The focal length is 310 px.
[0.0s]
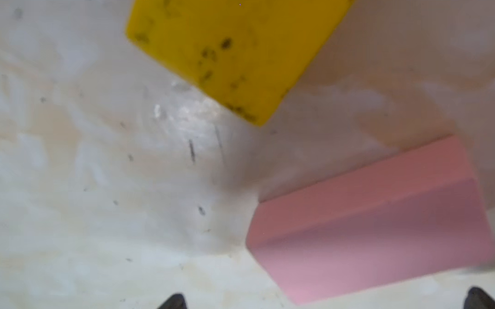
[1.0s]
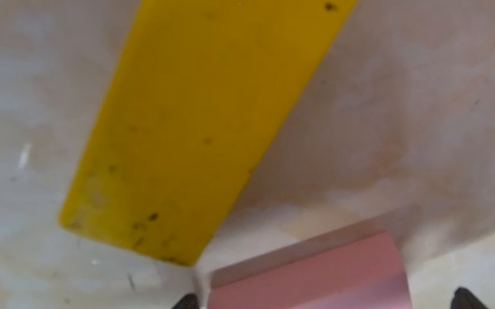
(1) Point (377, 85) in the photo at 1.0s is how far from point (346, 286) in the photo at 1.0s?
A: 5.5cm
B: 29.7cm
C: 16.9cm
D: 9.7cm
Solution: A
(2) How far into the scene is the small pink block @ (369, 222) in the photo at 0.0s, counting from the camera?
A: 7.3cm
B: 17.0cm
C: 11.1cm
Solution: A
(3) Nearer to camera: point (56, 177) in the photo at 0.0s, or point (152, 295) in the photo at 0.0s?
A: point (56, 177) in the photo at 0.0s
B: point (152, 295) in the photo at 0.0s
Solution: A
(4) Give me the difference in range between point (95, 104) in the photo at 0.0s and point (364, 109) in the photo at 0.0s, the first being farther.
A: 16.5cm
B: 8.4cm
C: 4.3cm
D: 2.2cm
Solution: D
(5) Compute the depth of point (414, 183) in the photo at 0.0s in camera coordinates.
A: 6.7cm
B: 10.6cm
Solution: A
